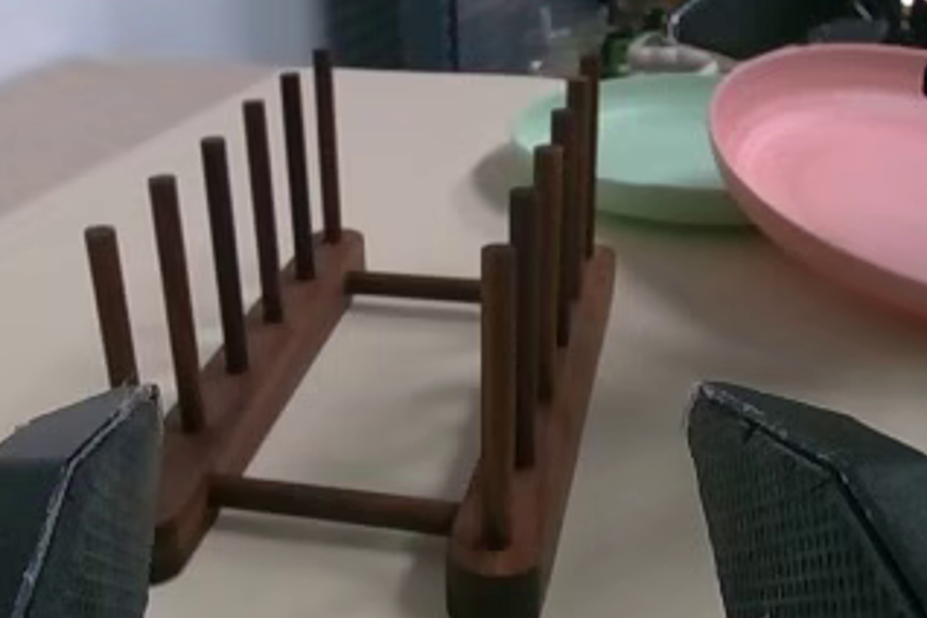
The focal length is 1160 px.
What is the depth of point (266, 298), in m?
0.403
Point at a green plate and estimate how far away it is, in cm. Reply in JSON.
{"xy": [663, 135], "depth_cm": 60.7}
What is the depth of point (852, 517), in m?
0.074
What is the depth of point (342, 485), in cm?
33.9
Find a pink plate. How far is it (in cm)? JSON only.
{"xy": [846, 164], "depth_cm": 50.4}
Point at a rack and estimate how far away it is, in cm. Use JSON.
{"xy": [540, 290], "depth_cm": 30.0}
